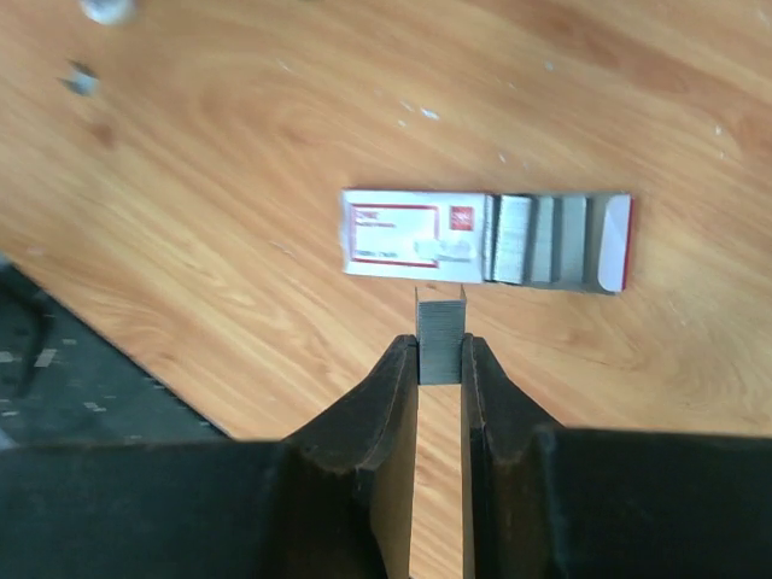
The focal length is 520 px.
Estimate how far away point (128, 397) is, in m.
0.320
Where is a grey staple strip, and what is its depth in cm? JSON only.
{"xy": [439, 314], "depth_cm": 14.0}
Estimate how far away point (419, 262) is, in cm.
22.8
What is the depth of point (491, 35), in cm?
21.4
